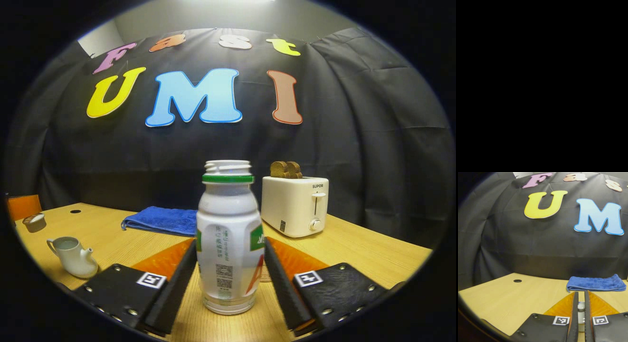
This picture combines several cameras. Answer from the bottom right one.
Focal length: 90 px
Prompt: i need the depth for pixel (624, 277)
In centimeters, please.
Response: about 43.8 cm

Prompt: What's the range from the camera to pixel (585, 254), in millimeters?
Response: about 521 mm

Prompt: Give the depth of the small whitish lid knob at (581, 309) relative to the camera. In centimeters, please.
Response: about 7.0 cm

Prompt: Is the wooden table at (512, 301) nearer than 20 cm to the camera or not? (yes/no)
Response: no

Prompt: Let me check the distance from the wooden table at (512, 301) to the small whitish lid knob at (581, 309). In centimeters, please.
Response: about 34.3 cm

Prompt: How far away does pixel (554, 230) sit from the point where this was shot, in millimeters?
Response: about 578 mm

